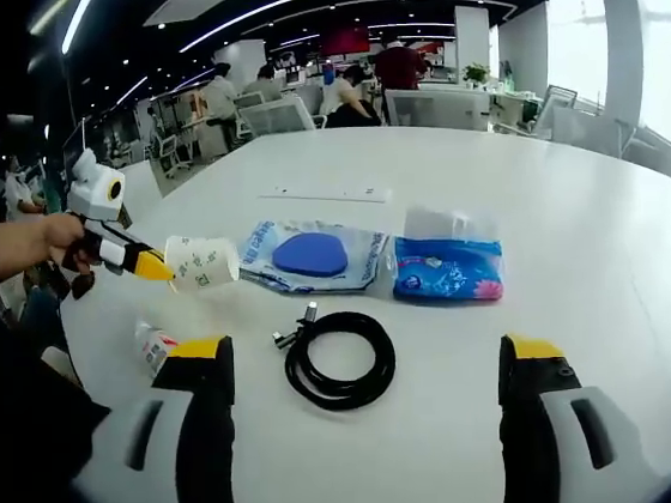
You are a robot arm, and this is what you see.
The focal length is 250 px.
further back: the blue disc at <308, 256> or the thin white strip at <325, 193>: The thin white strip
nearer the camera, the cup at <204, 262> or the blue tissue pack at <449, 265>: The cup
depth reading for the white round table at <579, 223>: 37.3 cm
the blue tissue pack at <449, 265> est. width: 7.5 cm
